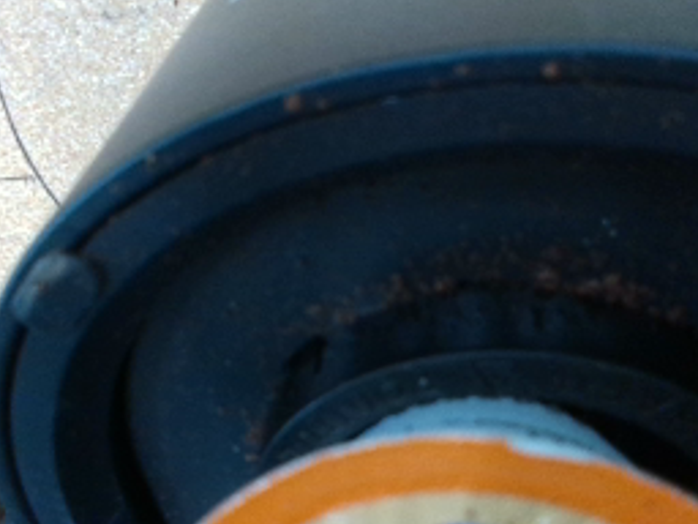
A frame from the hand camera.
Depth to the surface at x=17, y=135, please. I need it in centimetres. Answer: Around 39.9 cm.
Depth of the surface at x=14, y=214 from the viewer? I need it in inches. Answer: Around 16.9 in.
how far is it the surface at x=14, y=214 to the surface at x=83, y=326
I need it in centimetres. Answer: Around 37.7 cm.
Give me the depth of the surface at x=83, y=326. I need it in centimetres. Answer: Around 8.2 cm.
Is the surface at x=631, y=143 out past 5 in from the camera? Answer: Nope.
